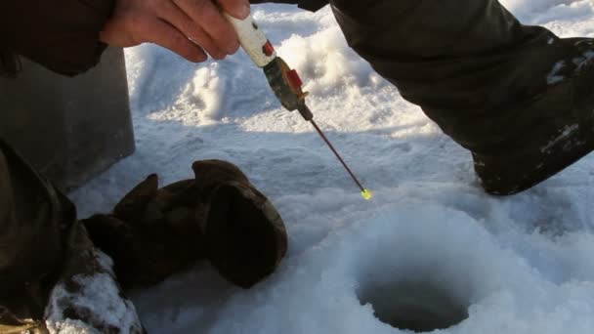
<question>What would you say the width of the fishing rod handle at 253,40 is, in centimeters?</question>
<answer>2.7 cm</answer>
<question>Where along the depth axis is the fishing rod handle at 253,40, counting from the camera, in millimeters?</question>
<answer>1016 mm</answer>
